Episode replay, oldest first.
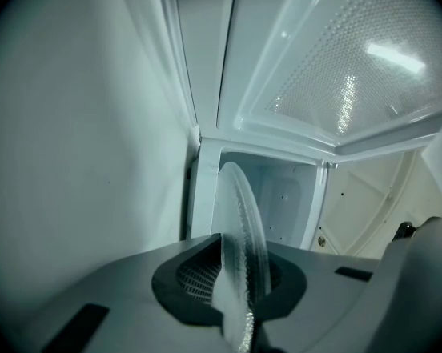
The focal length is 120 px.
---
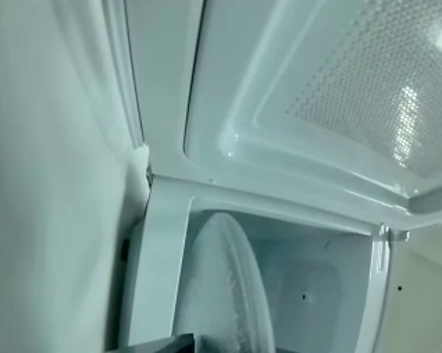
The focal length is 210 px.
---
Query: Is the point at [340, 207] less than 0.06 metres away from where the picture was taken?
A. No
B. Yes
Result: A
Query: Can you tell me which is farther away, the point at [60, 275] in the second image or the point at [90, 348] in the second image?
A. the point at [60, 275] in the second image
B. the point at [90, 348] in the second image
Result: B
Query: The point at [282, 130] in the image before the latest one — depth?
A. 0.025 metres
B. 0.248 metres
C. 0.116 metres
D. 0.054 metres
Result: C
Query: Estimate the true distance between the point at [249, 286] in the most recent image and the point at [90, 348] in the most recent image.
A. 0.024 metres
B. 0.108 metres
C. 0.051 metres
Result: B
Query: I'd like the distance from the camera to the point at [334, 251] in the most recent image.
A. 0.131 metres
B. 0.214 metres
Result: B
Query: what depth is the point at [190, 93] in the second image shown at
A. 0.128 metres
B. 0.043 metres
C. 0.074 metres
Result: C
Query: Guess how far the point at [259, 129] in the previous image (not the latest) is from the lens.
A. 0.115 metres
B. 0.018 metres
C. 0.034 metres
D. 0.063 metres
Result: A
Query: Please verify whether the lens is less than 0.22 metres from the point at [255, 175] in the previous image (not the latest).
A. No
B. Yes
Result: A
